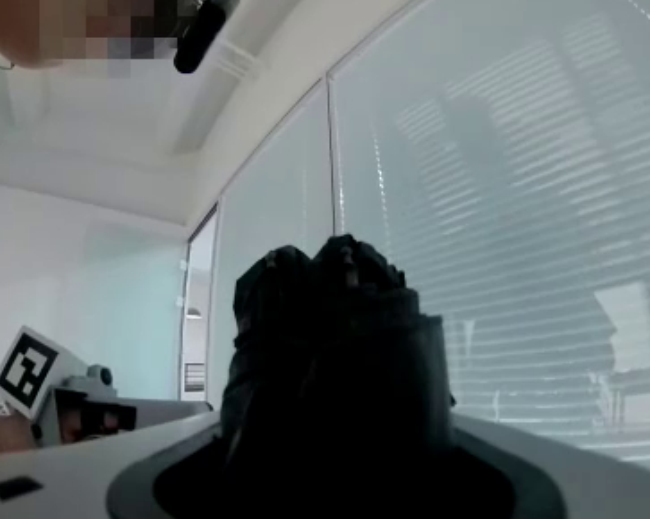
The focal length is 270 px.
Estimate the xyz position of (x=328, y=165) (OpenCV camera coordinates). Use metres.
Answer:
(0.010, -0.330, 0.930)

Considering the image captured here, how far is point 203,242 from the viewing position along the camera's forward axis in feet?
7.726

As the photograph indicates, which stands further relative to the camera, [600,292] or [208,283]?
[208,283]

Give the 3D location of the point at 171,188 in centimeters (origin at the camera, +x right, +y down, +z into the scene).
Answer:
(-161.5, -75.3, 265.2)

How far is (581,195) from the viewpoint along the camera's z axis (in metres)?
0.348

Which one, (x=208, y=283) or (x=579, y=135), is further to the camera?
(x=208, y=283)

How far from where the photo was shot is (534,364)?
1.193 feet

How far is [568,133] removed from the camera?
37.1cm

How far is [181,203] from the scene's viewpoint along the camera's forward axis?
2.671 meters

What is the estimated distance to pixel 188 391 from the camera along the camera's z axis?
2.197 meters

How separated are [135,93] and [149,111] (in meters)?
0.231

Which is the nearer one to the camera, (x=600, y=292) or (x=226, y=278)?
(x=600, y=292)

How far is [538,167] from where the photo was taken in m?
0.414

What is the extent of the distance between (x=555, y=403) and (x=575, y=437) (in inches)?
2.72

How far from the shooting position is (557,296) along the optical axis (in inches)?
14.06

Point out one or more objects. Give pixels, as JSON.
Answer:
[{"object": "umbrella", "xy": [333, 362]}]

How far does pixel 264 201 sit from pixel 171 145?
2228 mm

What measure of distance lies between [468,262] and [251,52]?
2.471m
